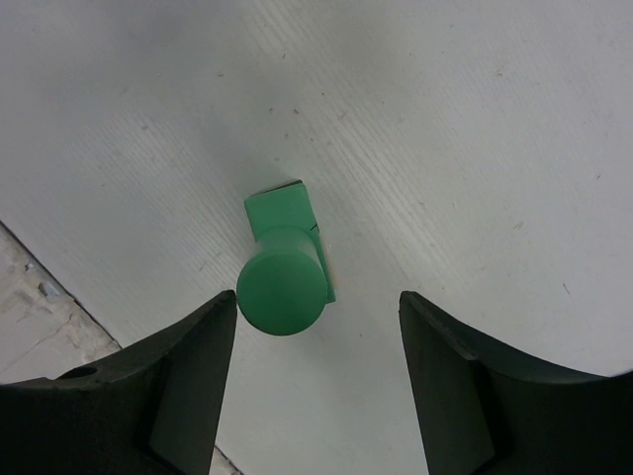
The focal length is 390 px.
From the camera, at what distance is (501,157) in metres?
0.26

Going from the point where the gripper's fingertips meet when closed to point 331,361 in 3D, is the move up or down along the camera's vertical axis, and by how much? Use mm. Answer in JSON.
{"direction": "down", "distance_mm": 65}

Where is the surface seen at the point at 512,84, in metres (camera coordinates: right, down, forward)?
(0.122, -0.103, 0.249)

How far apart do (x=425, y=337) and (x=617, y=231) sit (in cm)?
24.3

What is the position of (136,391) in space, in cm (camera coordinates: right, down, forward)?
(-3.3, 2.6, 6.8)

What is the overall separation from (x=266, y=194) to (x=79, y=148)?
0.454ft

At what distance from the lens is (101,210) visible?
241 mm

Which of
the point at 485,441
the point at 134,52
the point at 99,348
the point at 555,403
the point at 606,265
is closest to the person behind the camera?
the point at 555,403

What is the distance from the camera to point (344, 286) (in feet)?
0.86

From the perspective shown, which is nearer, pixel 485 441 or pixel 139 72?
pixel 485 441

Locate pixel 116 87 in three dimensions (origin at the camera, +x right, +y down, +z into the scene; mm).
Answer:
(-124, -93, 230)

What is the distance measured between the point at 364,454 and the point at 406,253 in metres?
0.15

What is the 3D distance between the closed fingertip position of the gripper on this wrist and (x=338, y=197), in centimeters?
11.4

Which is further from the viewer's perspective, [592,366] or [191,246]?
[592,366]

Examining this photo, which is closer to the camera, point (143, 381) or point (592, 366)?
point (143, 381)

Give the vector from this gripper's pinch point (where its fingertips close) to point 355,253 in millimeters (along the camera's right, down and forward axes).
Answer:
(22, -11, 111)

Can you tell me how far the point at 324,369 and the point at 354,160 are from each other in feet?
0.47

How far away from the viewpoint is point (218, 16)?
229mm

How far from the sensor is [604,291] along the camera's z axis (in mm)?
281

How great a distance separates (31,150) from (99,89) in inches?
2.19

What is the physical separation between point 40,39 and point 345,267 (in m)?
0.23

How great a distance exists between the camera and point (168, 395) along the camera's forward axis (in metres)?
0.08

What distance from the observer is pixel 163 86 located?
0.23 metres

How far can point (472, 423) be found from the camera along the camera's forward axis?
3.13 inches

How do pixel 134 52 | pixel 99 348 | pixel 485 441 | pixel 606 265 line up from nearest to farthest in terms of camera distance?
pixel 485 441, pixel 134 52, pixel 99 348, pixel 606 265

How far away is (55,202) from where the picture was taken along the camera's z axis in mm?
237

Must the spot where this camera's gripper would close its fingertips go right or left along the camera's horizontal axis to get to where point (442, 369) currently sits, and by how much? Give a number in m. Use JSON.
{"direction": "right", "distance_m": 0.031}
